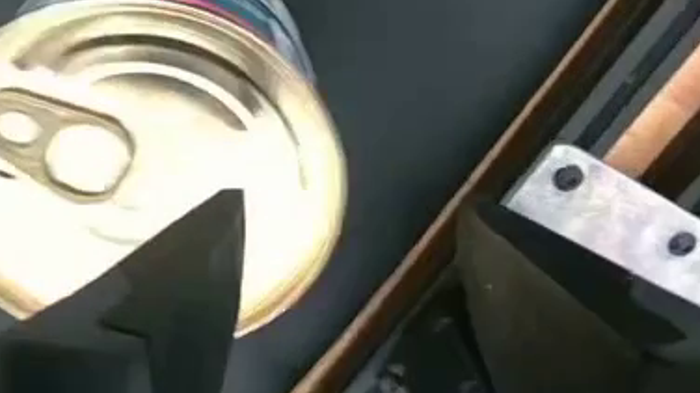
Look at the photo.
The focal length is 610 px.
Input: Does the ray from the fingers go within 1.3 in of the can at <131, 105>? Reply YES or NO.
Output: NO.
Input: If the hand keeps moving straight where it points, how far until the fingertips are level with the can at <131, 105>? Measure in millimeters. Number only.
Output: 10
